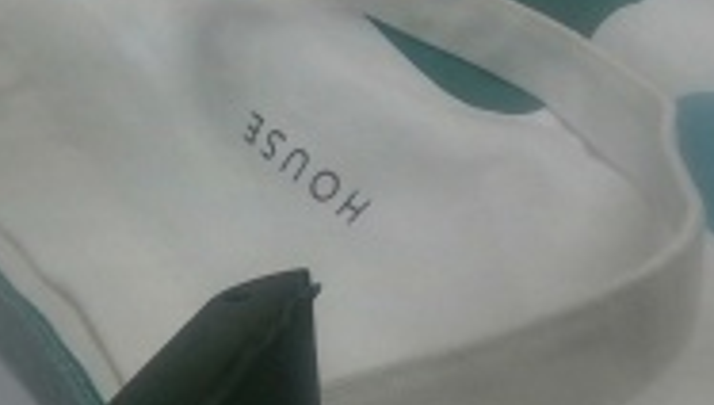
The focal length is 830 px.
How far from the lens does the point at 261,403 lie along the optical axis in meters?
0.079

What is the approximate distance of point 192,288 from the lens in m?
0.218

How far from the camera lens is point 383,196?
9.08 inches

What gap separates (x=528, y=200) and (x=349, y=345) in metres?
0.061

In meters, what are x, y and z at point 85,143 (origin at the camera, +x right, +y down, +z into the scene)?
(-0.075, -0.016, 0.259)

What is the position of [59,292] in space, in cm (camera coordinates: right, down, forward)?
(-7.1, 2.3, 22.0)

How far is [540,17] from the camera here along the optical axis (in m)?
0.250

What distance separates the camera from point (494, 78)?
0.845ft

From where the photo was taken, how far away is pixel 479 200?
0.726 ft

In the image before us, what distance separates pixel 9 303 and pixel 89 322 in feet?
0.148

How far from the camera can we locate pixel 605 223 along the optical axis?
205 millimetres

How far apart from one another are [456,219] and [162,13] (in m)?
0.128

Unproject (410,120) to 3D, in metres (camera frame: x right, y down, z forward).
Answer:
(0.016, -0.023, 0.245)

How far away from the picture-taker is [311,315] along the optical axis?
0.302ft

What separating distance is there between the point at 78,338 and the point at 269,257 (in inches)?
1.92

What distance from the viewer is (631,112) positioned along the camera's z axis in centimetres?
22.4
